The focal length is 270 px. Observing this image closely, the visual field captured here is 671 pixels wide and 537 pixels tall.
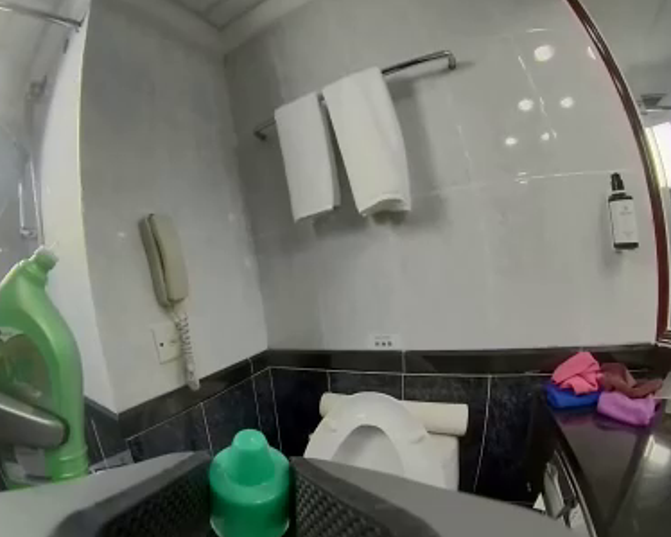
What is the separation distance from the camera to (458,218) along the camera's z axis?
707 millimetres

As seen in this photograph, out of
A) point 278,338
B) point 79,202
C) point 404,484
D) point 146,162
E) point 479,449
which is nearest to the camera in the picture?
point 404,484

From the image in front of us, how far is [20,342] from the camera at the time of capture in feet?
0.36

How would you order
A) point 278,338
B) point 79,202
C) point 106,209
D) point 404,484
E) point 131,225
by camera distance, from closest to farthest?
point 404,484 → point 79,202 → point 106,209 → point 131,225 → point 278,338

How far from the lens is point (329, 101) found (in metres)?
0.73

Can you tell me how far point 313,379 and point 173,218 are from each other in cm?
65.9

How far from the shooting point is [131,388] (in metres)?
0.43

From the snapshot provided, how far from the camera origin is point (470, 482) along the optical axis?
66.1 cm

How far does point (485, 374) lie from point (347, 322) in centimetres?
40.3

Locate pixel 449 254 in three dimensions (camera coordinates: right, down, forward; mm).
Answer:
(292, -40, 717)

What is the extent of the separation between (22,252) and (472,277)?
138.0cm

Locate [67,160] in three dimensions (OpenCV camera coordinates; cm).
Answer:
(-60.0, -29.5, 43.0)

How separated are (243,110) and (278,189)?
1.208ft

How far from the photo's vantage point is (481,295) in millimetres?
688

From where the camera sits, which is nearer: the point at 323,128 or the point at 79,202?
the point at 79,202

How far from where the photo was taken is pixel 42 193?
1.740ft

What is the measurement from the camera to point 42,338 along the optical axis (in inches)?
4.69

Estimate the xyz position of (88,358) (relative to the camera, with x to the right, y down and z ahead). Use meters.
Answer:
(-0.545, 0.191, 0.419)

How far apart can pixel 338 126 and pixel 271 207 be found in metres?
0.33

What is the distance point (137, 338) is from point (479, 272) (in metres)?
0.83

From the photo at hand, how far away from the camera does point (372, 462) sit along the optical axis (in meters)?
0.56

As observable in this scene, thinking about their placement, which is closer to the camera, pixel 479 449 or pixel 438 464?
pixel 438 464
